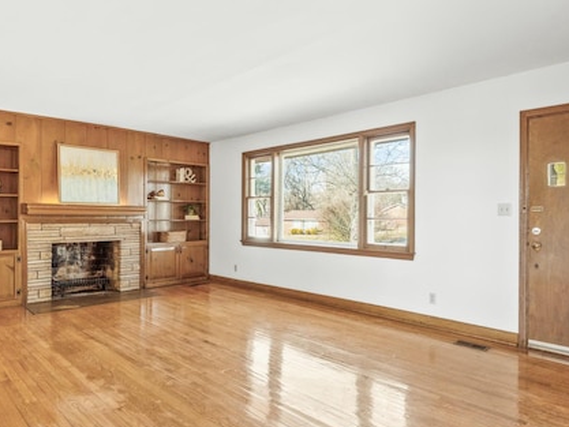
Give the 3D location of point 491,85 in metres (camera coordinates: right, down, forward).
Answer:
(2.08, -1.28, 4.26)

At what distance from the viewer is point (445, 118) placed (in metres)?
4.61

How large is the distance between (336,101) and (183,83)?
1.78 m

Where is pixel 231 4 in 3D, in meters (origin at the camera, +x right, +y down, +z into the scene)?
(-0.35, -1.36, 2.80)

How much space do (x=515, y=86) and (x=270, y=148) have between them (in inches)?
142

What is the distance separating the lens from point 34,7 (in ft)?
9.52

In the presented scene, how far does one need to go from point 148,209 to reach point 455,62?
5284 millimetres

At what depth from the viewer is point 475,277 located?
4299 millimetres

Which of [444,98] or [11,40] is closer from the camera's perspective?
[11,40]

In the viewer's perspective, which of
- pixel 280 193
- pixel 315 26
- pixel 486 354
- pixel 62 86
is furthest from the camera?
pixel 280 193

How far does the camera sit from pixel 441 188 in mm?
4619

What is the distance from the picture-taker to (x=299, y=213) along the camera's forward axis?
6.40 meters

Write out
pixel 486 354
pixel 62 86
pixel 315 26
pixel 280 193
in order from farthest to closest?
pixel 280 193, pixel 62 86, pixel 486 354, pixel 315 26

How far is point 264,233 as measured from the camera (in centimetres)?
703

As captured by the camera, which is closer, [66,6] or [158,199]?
[66,6]

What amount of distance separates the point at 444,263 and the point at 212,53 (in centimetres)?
316

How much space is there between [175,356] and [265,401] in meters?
1.18

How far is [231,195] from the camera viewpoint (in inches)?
295

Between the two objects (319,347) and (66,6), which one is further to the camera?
(319,347)

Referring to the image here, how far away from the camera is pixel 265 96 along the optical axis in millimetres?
4846

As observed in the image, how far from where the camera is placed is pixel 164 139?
7359 mm

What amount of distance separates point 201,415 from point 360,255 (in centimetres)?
327

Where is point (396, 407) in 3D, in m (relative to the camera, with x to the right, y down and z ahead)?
(0.72, 1.24, 2.66)
